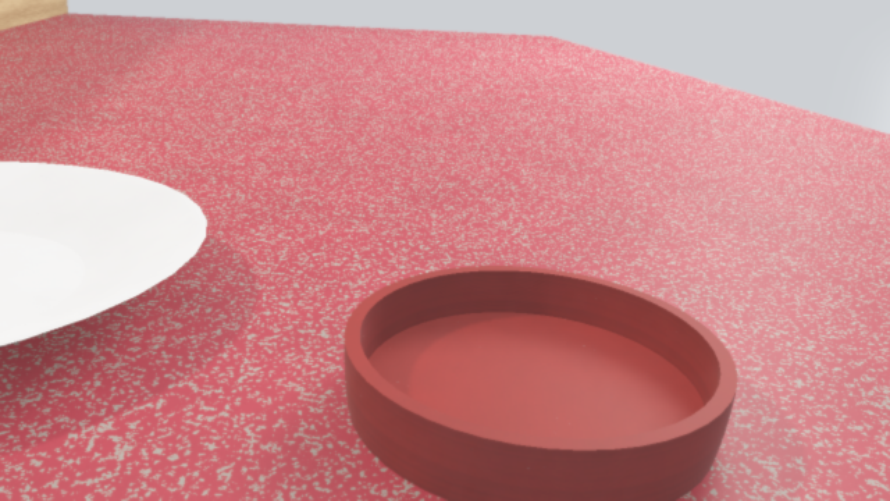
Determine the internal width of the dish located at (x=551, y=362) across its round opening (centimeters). 11.6 cm
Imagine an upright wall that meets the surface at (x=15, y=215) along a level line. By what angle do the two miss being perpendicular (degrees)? 19°
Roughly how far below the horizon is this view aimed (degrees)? 20°
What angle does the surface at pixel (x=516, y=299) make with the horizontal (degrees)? 86°
